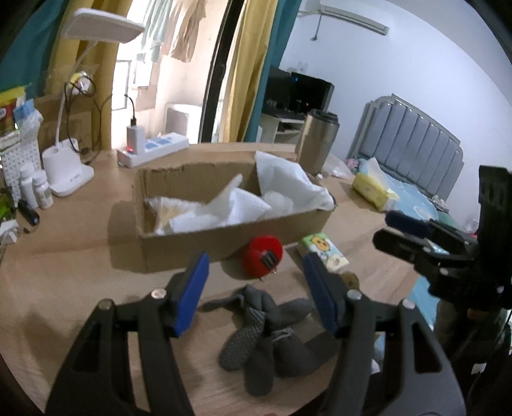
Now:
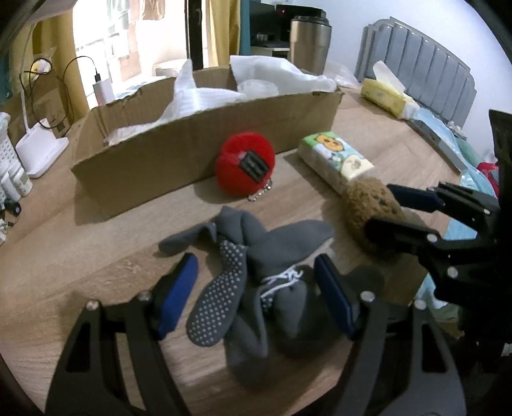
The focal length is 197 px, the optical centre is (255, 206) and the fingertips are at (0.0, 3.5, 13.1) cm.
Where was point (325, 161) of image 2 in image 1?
[315, 258]
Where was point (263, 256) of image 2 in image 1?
[274, 318]
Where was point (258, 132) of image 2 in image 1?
[274, 235]
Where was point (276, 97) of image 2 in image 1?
[292, 214]
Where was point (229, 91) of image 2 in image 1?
[258, 198]
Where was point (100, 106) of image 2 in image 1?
[146, 169]
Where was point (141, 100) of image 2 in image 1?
[182, 176]
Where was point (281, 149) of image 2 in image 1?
[285, 243]
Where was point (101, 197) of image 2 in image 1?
[155, 260]
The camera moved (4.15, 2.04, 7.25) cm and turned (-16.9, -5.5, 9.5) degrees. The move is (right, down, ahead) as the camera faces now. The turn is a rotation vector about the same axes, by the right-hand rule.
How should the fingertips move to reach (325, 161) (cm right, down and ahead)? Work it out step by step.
In image 1: (315, 258)
Lens distortion: too large to triangulate
Depth by eye ≈ 16.0 cm
Right of the camera ≈ 6.1 cm
Down from the camera ≈ -4.0 cm
From the fingertips = (right, down, depth) - fingertips = (6.1, -4.0, 16.0) - (0.0, 3.5, 13.1) = (6.1, -7.5, 2.9) cm
Between the fingers? no
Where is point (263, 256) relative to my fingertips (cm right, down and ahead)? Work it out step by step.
In image 1: (274, 318)
Lens distortion: too large to triangulate
Depth by eye ≈ 10.2 cm
Right of the camera = (x - centre x) × depth / focal length = (263 - 255) × 10.2 / 197 = 0.4 cm
Down from the camera = (y - centre y) × depth / focal length = (256 - 206) × 10.2 / 197 = 2.6 cm
From the fingertips = (right, down, depth) - fingertips = (0.4, 2.6, 10.2) - (0.0, 3.5, 13.1) = (0.4, -0.9, -2.9) cm
Between the fingers? maybe
